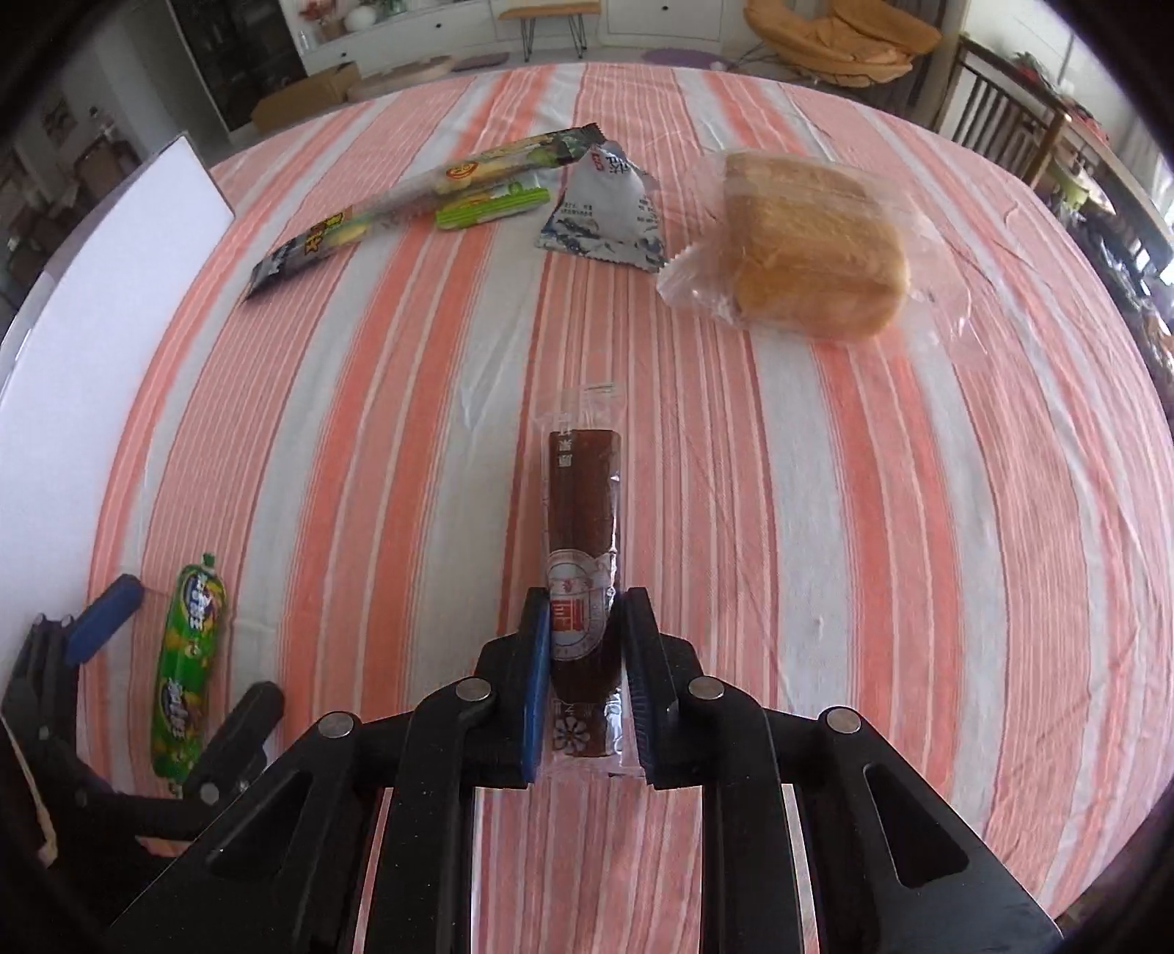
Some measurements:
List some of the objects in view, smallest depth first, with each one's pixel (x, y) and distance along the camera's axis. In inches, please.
- silver snack packet: [605, 212]; 6.9 in
- long black green packet: [412, 197]; 7.2 in
- small green packet: [524, 192]; 7.3 in

